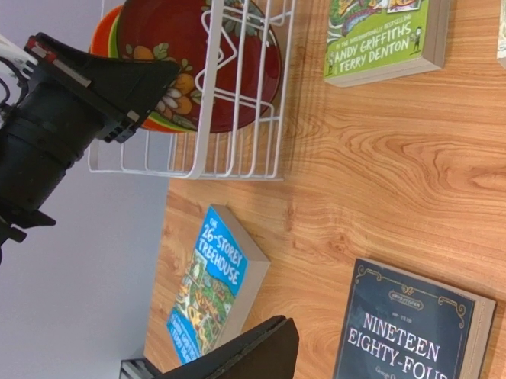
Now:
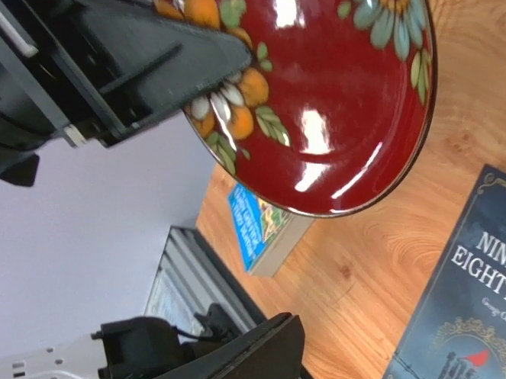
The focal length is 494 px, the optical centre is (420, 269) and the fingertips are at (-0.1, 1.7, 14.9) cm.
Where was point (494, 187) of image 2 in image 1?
[366, 276]
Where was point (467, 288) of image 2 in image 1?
[363, 361]
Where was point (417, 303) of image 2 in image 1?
out of view
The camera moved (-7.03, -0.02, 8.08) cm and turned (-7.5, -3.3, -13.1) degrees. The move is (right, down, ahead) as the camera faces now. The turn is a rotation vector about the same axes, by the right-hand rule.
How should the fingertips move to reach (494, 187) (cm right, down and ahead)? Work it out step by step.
Same point in image 1: (366, 276)
Lens distortion: small
Corrected for the turn = (366, 276) rotated by (7.5, 3.3, 13.1) degrees = (401, 202)
Parallax in x = 401 − 494 = -93 px
Pixels from centre = 401 − 420 = -19 px
Depth = (focal length × move right − pixels from centre × move ahead) / parallax = (494 × (-7.03) − (-19) × 8.08) / (-93) = (-3472.82 − (-153.52)) / (-93) = -3319.3 / (-93) = 35.7 cm
Right of the camera = (x − centre x) × depth / focal length = (494 − 420) × 35.7 / 494 = 5.3 cm
Down from the camera = (y − centre y) × depth / focal length = (187 − 269) × 35.7 / 494 = -5.9 cm
From the fingertips = (right, down, depth) − fingertips = (5.3, -5.9, 35.7) − (-0.1, 1.7, 14.9) = (5.4, -7.6, 20.8) cm
Between the fingers? no
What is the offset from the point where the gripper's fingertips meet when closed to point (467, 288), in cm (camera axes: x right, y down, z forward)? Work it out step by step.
Same point in image 1: (363, 361)
Lens distortion: small
Corrected for the turn = (363, 361) rotated by (7.5, 3.3, 13.1) degrees = (380, 284)
Parallax in x = 380 − 467 = -87 px
Pixels from centre = 380 − 420 = -40 px
Depth = (focal length × move right − pixels from centre × move ahead) / parallax = (494 × (-7.03) − (-40) × 8.08) / (-87) = (-3472.82 − (-323.2)) / (-87) = -3149.62 / (-87) = 36.2 cm
Right of the camera = (x − centre x) × depth / focal length = (467 − 420) × 36.2 / 494 = 3.4 cm
Down from the camera = (y − centre y) × depth / focal length = (288 − 269) × 36.2 / 494 = 1.4 cm
From the fingertips = (right, down, depth) − fingertips = (3.4, 1.4, 36.2) − (-0.1, 1.7, 14.9) = (3.5, -0.3, 21.3) cm
Between the fingers? no
